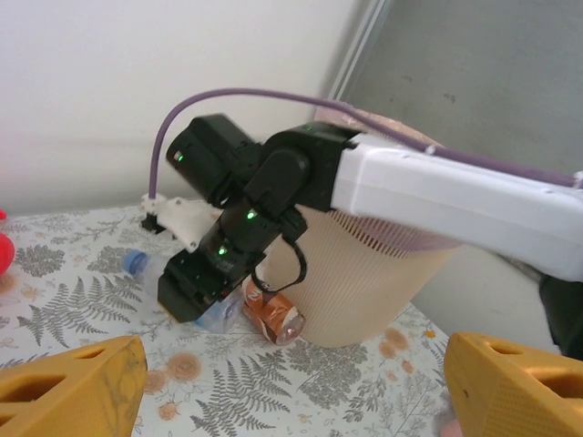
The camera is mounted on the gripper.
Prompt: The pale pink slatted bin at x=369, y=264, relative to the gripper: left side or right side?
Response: right

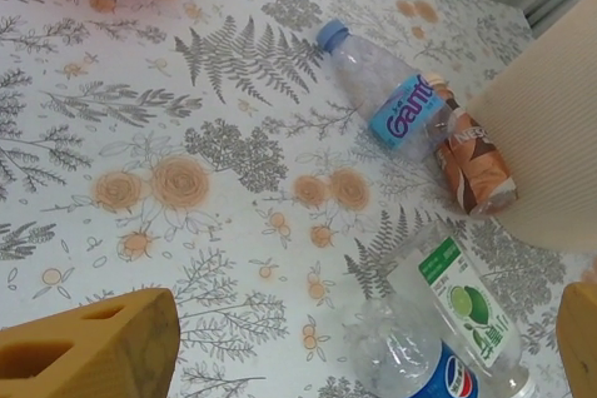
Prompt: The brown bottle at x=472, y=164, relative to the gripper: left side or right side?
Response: right

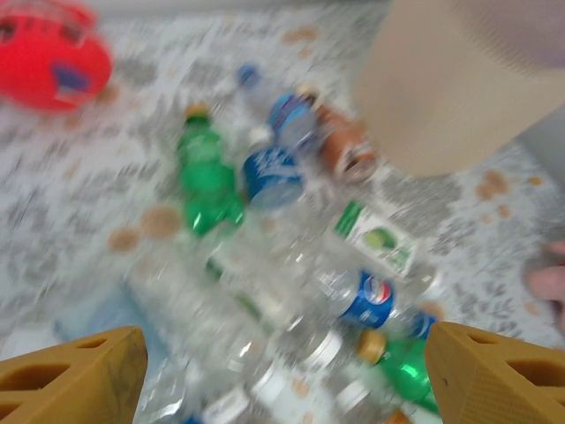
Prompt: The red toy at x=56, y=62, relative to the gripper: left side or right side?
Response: left

